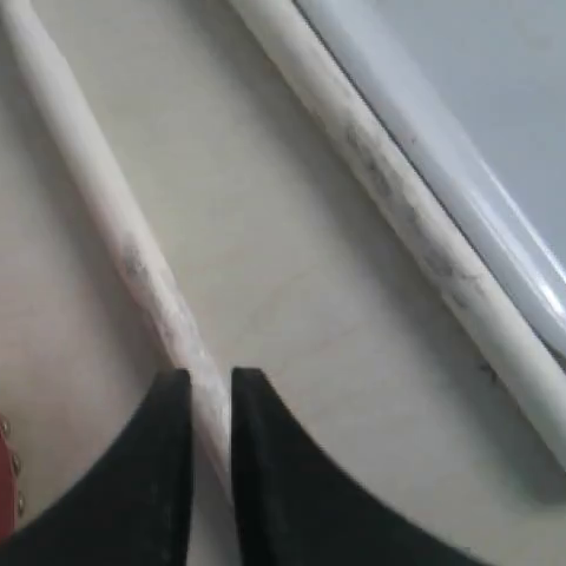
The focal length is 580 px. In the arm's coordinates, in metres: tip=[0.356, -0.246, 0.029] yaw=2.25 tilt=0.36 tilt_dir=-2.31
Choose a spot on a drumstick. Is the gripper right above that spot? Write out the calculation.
Drumstick: pixel (144, 270)
Going straight down, the gripper lands at: (219, 367)
Error right in the image ≈ -0.021 m
Error up in the image ≈ 0.028 m
Image right, in the arm's axes = (cos(yaw), sin(yaw)) = (cos(2.25), sin(2.25)) = (-0.628, 0.778)
Image up, in the arm's axes = (-sin(yaw), cos(yaw)) = (-0.778, -0.628)
Move = error right × image right + error up × image up = -0.021 × (-0.628, 0.778) + 0.028 × (-0.778, -0.628) = (-0.009, -0.034) m
New position = tip + move = (0.356, -0.246) + (-0.009, -0.034) = (0.347, -0.280) m
Length of the move = √((-0.009)² + (-0.034)²) = 0.035 m
Lined up (within 0.02 m)? 0.035 ≥ 0.02, so no
